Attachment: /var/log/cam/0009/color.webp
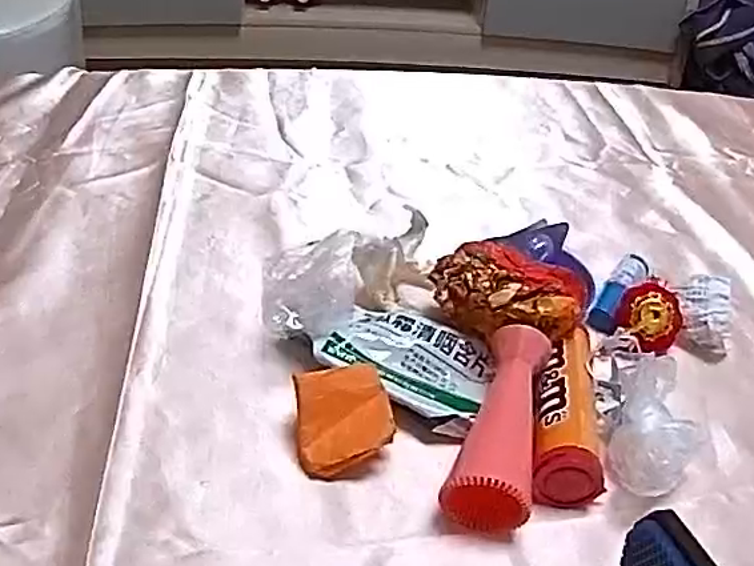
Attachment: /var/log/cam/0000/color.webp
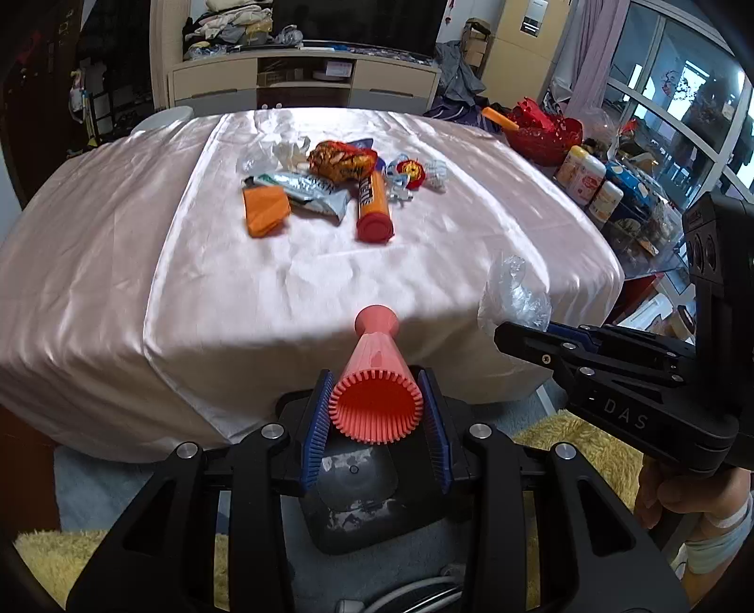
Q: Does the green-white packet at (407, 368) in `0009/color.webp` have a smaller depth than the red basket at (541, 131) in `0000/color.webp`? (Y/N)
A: Y
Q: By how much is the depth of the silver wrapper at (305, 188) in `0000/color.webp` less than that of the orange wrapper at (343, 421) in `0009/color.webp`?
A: 3.0 inches
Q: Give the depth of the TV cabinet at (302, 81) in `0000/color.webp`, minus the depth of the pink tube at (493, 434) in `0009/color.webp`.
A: 35.1 inches
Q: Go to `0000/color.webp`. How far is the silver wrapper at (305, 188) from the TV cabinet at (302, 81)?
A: approximately 58.6 inches
